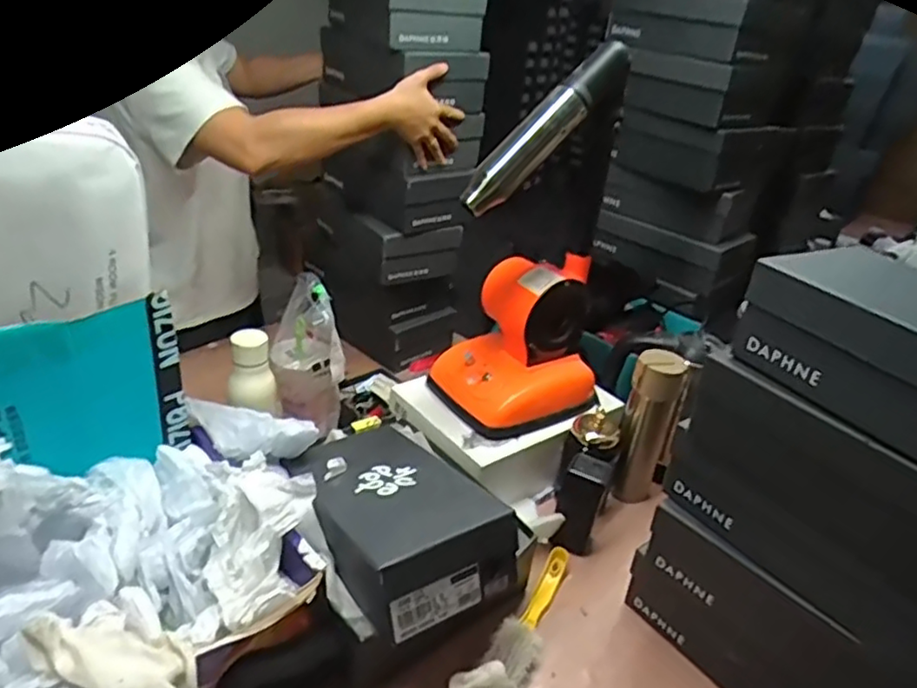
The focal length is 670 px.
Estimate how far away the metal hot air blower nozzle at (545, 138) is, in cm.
82.3
